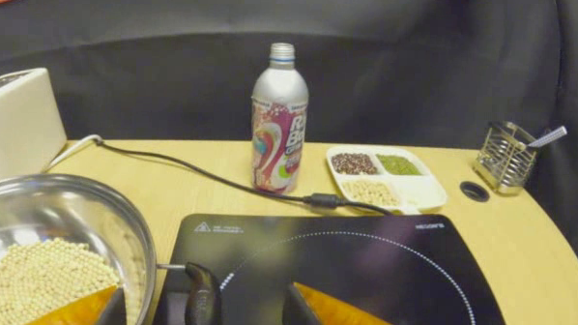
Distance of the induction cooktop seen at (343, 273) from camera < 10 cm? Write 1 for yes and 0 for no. 0
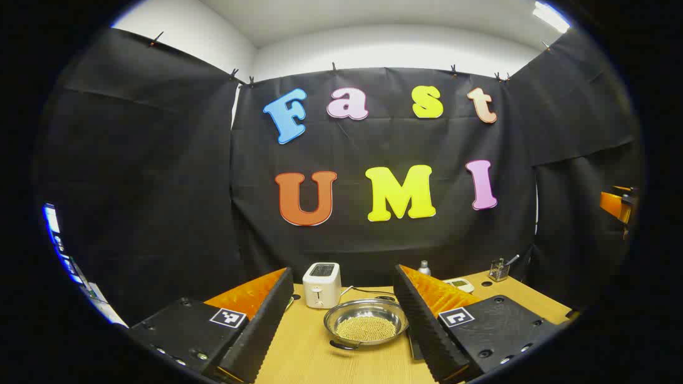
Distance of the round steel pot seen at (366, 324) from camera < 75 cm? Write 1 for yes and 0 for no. 1
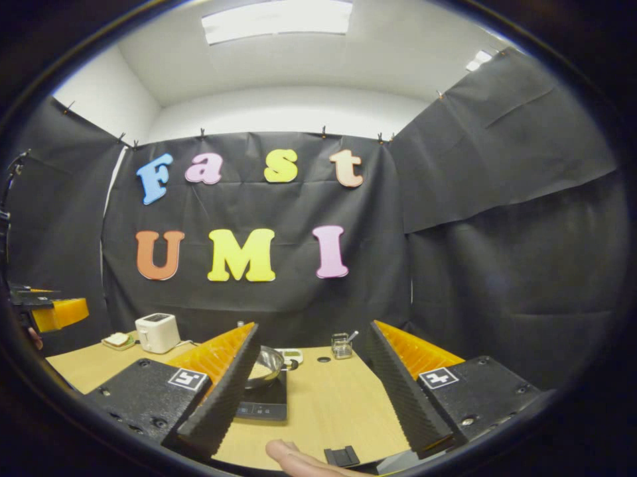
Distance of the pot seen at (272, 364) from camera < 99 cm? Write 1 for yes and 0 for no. 1
